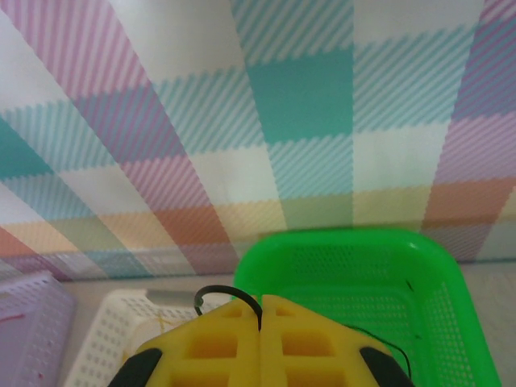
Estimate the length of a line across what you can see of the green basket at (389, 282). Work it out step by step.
Actual span ≈ 14.6 cm
Edges: (367, 329), (419, 234)
Span in pixels = sqrt((419 - 367)^2 + (329 - 234)^2) = 108 px
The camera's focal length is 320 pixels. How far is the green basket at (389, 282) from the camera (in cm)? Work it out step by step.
Depth = focal length * actual span / span in pixels = 320 * 14.6 / 108 = 43.3 cm
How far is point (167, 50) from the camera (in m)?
0.26
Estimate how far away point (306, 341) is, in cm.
7.2
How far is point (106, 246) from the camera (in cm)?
50.8
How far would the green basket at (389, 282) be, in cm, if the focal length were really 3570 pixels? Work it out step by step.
Depth = focal length * actual span / span in pixels = 3570 * 14.6 / 108 = 482.6 cm
